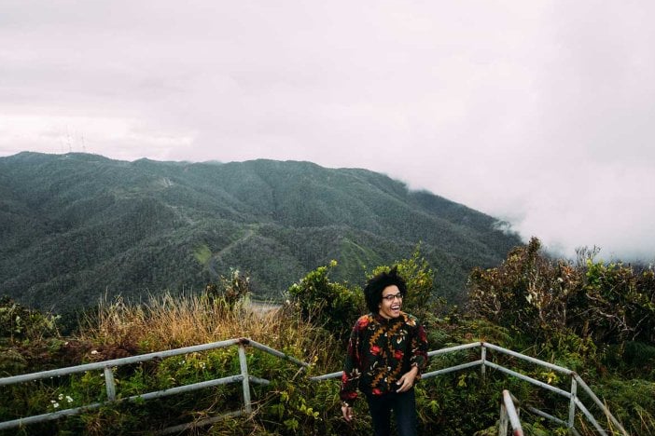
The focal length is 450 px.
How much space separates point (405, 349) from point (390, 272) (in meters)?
0.62

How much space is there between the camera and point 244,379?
4.19 meters

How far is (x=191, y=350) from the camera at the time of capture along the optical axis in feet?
12.4

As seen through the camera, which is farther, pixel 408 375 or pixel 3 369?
pixel 3 369

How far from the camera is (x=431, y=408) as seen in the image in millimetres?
5055

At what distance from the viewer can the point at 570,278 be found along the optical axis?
7430 mm

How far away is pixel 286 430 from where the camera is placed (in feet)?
13.9

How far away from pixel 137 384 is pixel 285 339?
2.29m

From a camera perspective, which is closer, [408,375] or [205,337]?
[408,375]

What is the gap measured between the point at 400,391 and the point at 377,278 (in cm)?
91

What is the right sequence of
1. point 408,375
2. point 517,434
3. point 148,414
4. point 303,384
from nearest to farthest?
1. point 517,434
2. point 408,375
3. point 148,414
4. point 303,384

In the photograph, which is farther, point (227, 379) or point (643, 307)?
point (643, 307)

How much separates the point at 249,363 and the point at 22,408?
179 centimetres

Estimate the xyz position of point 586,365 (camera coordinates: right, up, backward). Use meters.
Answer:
(3.72, -2.15, -5.78)

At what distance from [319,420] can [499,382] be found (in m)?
2.52

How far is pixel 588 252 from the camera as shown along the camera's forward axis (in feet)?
28.2

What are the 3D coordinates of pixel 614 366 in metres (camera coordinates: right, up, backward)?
(4.45, -2.34, -6.18)

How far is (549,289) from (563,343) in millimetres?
1427

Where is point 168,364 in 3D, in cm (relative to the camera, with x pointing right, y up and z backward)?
(-151, -149, -459)

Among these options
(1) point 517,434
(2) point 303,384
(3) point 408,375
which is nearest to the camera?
(1) point 517,434

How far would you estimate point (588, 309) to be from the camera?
23.1 ft

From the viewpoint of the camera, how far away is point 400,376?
3.38 m

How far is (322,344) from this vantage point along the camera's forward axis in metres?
6.60
